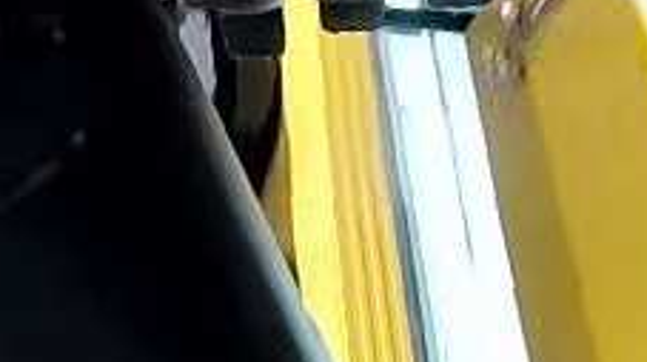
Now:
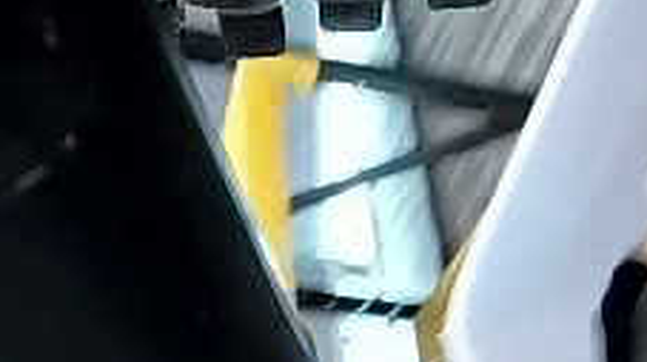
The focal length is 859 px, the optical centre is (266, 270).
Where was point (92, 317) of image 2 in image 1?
on the gripper
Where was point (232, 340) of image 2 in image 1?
on the gripper
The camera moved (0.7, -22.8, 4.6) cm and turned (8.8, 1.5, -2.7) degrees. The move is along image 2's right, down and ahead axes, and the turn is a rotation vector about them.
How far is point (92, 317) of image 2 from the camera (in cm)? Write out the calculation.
Match in image 1: it moves with the camera, so can't triangulate
Estimated depth ≈ 6.0 cm
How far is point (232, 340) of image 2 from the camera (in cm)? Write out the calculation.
Match in image 1: it moves with the camera, so can't triangulate
Estimated depth ≈ 6.6 cm
